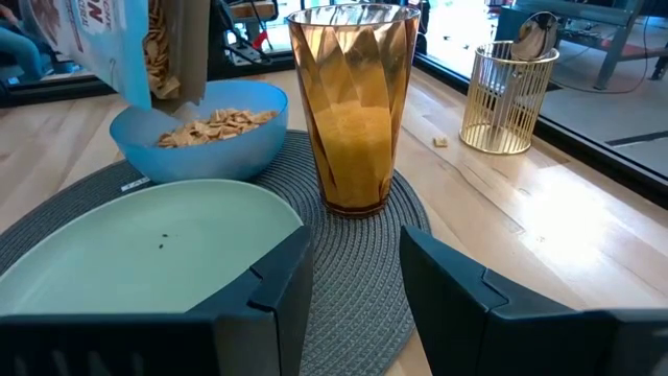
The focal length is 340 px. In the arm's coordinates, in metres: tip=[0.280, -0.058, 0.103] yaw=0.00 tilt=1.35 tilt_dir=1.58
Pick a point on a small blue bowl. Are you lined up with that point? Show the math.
Small blue bowl: pixel (198, 132)
Going straight down, the gripper lands: below the image
Gap right in the image: about -0.164 m
Gap up in the image: about 0.263 m
Image right, in the arm's axes = (cos(yaw), sin(yaw)) = (cos(0.00), sin(0.00)) = (1.000, 0.000)
Image up, in the arm's axes = (-sin(yaw), cos(yaw)) = (0.000, 1.000)
Move = gap right * image right + gap up * image up = -0.164 * (1.000, 0.000) + 0.263 * (0.000, 1.000) = (-0.164, 0.263) m
Goal = tip + move = (0.280, -0.058) + (-0.164, 0.263) = (0.116, 0.205) m
Length of the move = sqrt((-0.164)^2 + 0.263^2) = 0.310 m
Lined up (within 0.02 m)? 0.310 >= 0.02, so no
